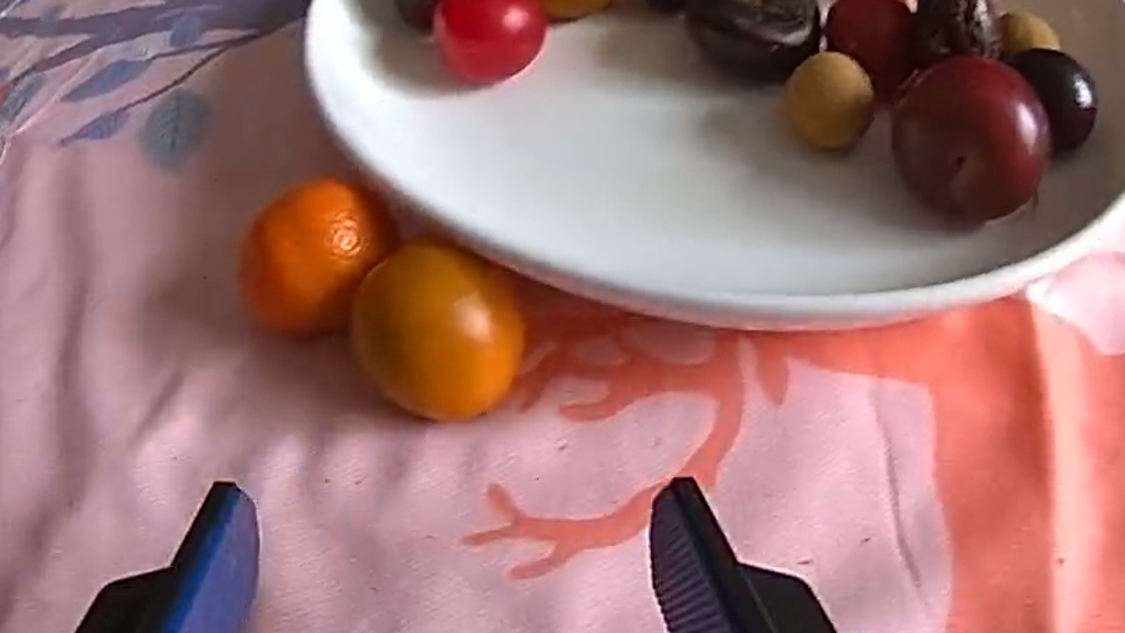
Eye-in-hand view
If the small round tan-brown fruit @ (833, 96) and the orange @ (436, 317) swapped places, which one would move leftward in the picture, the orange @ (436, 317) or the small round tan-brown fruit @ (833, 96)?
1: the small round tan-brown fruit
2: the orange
1
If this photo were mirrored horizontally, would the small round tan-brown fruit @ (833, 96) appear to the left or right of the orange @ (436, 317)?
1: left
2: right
1
